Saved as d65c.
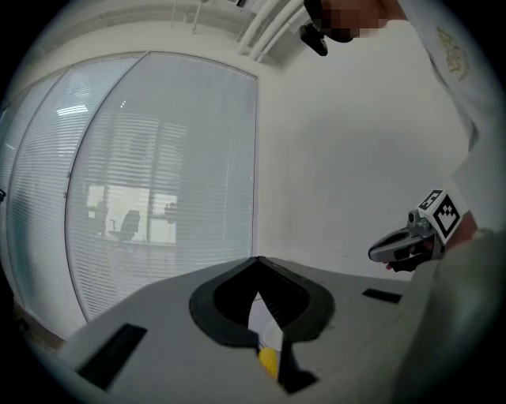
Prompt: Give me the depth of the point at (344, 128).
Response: 50.0cm

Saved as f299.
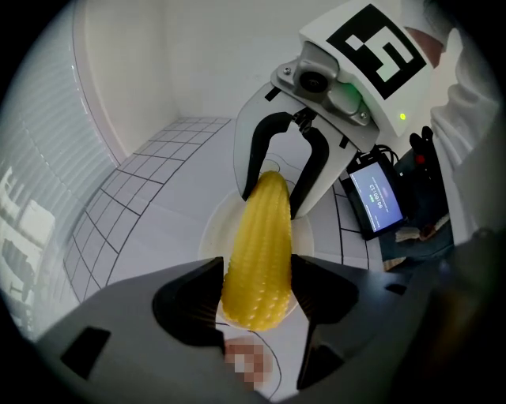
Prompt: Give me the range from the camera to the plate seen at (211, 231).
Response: 13.4cm

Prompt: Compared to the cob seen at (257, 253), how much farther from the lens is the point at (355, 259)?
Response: 4.5cm

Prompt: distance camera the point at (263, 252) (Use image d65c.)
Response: 66.0cm

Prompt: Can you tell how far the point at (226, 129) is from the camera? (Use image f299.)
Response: 30.9cm

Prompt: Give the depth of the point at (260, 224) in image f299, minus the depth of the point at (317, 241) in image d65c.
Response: -50.8cm

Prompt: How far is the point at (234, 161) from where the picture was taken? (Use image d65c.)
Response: 64.9cm

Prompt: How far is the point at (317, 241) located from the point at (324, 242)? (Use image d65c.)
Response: 4.4cm

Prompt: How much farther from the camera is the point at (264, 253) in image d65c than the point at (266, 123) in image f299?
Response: 57.3cm

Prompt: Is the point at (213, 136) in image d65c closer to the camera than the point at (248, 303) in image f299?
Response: no

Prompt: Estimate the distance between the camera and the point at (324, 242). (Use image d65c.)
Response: 57.2cm

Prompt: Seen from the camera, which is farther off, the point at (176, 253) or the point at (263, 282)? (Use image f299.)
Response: the point at (176, 253)

